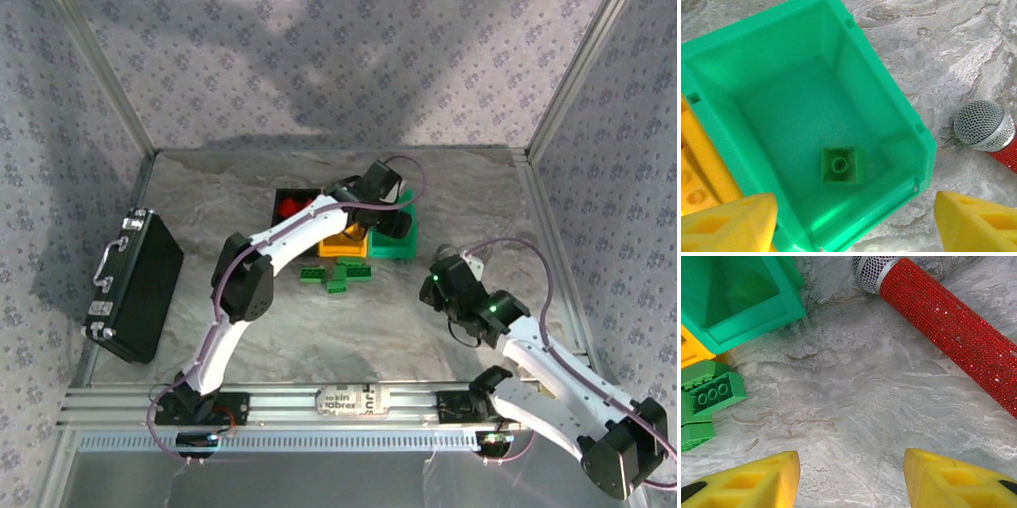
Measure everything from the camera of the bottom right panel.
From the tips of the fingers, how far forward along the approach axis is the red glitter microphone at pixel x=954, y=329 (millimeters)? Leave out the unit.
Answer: 87
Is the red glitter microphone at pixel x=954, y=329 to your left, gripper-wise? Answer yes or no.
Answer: no
